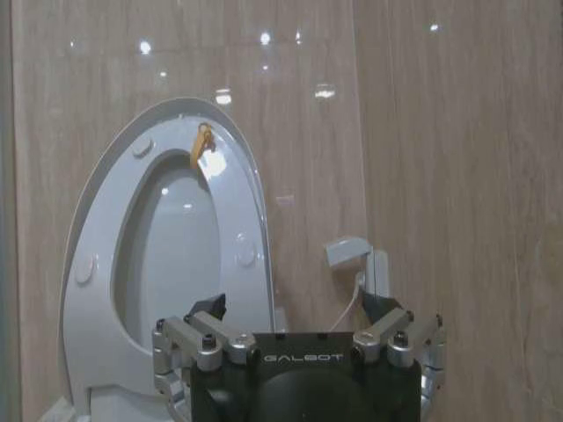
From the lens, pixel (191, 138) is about 58.5 centimeters away.
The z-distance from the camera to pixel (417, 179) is 64.3 centimeters.
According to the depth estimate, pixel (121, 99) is 86.6 centimeters from the camera.
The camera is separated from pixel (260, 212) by 52.9 centimeters.
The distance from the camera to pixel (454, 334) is 52.4 centimeters.
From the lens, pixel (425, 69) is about 58.6 centimeters away.
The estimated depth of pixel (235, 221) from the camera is 51.1 centimeters.
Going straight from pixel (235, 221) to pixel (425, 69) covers 45.1 centimeters.
